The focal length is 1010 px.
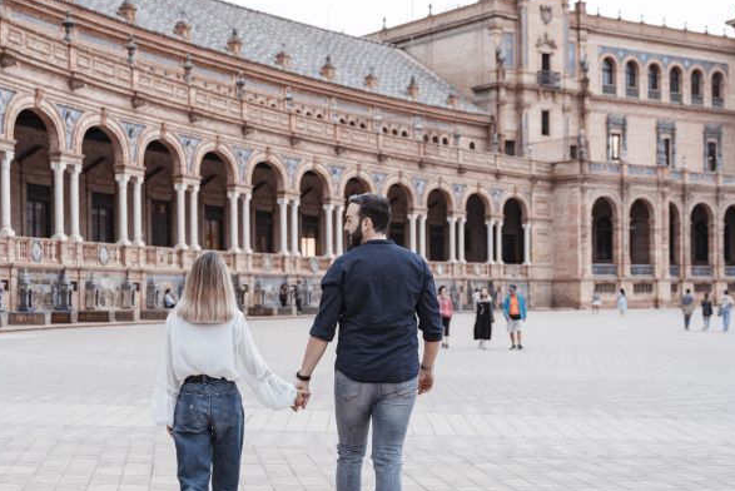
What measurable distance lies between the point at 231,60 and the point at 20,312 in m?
23.4

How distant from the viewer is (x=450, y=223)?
58331 millimetres

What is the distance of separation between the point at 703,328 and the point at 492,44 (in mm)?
38886

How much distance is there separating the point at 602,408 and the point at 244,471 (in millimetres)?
5858

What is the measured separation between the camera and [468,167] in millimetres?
59243

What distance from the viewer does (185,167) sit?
39.8 meters

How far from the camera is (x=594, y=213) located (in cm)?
6880

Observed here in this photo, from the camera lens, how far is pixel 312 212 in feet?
179

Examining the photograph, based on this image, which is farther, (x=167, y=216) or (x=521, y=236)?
(x=521, y=236)

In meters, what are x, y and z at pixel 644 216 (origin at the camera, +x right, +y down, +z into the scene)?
(19.06, -1.97, 71.63)

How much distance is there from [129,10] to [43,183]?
1059 cm

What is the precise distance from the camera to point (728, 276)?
7140 cm

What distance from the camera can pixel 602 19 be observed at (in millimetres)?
76082

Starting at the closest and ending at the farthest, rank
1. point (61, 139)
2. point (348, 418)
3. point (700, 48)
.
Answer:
point (348, 418)
point (61, 139)
point (700, 48)

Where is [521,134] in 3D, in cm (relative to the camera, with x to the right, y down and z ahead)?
(1031, -742, 6948)

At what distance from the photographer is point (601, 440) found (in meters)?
9.97

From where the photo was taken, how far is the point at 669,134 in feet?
260

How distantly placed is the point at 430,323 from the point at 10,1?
36811mm

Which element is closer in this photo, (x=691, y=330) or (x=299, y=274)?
(x=691, y=330)

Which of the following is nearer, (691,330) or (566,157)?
(691,330)

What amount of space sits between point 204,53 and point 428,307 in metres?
44.8

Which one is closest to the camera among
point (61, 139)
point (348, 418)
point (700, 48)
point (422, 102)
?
point (348, 418)

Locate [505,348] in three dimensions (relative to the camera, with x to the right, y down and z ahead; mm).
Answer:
(3311, 2506, 24538)
